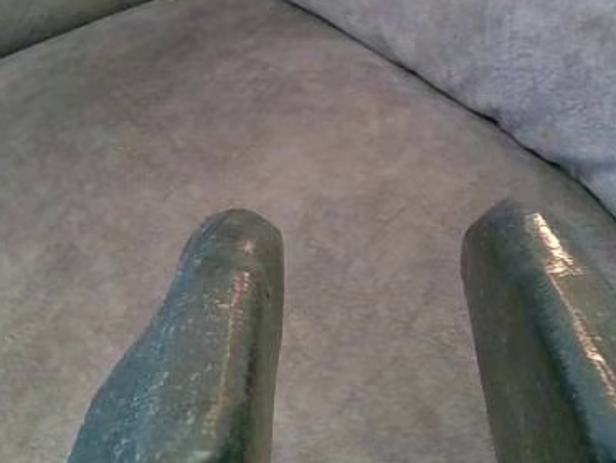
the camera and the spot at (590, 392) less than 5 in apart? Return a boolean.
True
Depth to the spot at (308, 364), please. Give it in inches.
Maybe 11.6 in.
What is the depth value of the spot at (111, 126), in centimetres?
Looks like 42.4 cm.
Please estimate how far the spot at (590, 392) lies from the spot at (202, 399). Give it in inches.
Estimated: 1.4 in.
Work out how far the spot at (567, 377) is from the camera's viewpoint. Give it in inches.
Approximately 2.5 in.
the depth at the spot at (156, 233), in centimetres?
Estimated at 34.8 cm.
